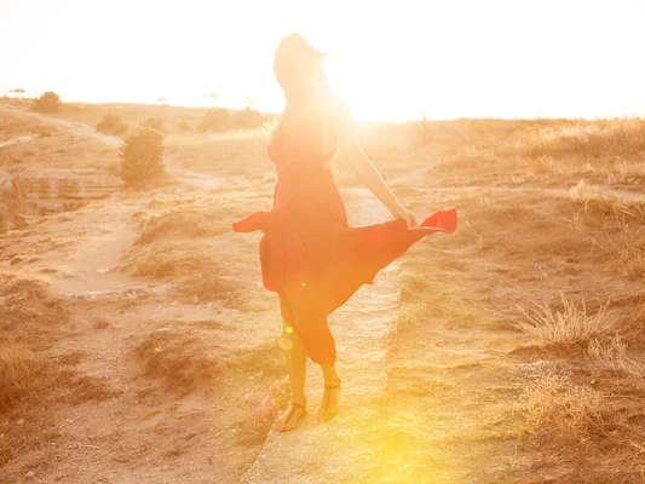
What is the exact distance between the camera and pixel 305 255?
3.25 meters

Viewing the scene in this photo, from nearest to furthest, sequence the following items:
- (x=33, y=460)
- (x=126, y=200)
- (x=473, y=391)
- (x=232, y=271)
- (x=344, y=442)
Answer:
1. (x=344, y=442)
2. (x=473, y=391)
3. (x=33, y=460)
4. (x=232, y=271)
5. (x=126, y=200)

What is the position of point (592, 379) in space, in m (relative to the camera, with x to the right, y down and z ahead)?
(1.82, 0.93, 3.82)

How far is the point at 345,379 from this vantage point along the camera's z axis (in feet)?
13.0

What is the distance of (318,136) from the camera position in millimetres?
3287

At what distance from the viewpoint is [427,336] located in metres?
5.17

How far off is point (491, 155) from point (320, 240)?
1435cm

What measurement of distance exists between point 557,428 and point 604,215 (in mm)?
6166

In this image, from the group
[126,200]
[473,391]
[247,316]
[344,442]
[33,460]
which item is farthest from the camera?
[126,200]

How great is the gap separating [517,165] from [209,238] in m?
8.63

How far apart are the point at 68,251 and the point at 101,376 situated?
622cm

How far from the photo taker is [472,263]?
25.5 feet

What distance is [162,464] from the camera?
4.07 m

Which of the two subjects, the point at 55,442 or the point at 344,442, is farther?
the point at 55,442

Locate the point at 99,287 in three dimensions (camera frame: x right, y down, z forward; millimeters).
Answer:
(-3362, 685, 8438)

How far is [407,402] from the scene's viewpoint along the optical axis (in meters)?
3.69

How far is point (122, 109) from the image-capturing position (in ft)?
165

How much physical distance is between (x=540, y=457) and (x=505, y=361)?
1492 millimetres

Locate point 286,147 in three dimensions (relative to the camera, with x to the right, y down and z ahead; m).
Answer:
(-0.22, -0.56, 3.32)

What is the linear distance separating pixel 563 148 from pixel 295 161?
563 inches

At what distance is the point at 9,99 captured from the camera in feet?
162

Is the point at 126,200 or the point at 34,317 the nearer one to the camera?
the point at 34,317

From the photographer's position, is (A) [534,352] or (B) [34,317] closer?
(A) [534,352]
